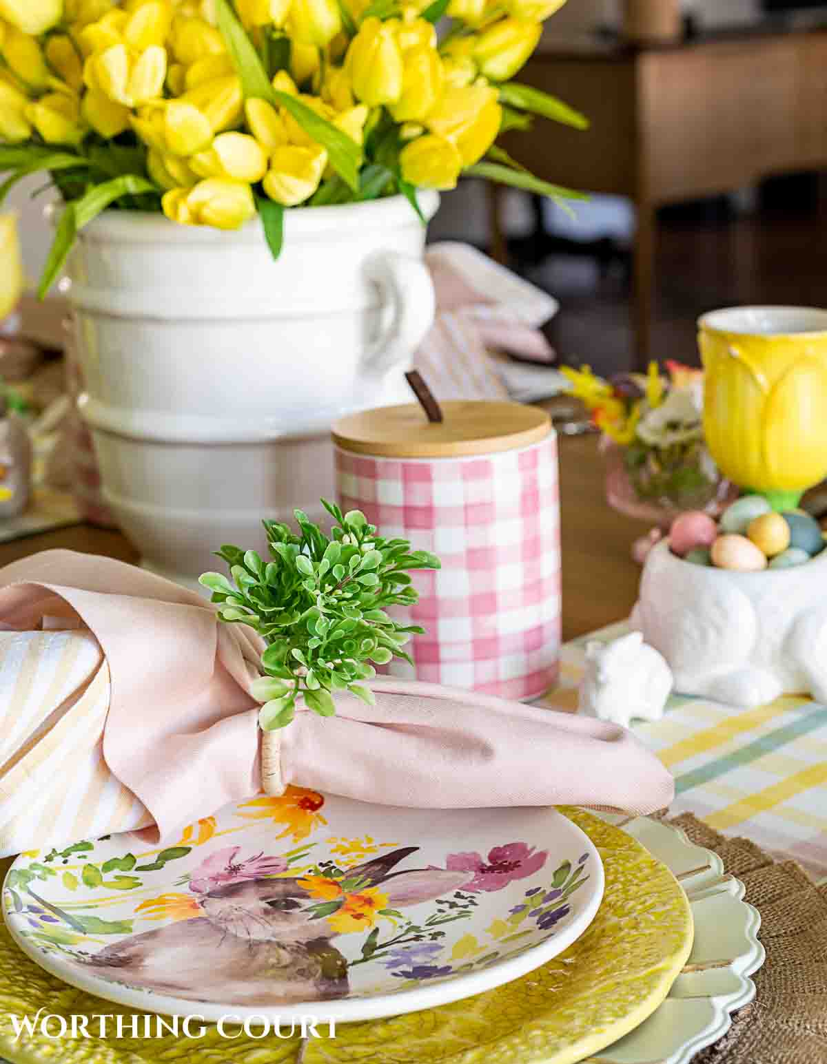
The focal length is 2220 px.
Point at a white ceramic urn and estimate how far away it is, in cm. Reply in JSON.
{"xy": [238, 362], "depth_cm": 117.1}
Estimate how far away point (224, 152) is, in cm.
108.7
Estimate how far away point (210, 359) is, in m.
1.17
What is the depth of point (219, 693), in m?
0.95
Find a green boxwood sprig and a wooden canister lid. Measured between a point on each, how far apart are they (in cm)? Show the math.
Green boxwood sprig: pixel (320, 607), depth ≈ 87.7 cm
Wooden canister lid: pixel (445, 433), depth ≈ 107.9 cm
Difference across the image ≈ 9.4 cm
Depth difference = 107.9 - 87.7 = 20.2 cm
Distance = √(difference across the image² + depth difference²) = √(9.4² + 20.2²) = 22.3 cm
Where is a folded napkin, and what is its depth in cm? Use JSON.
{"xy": [480, 324], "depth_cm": 160.0}
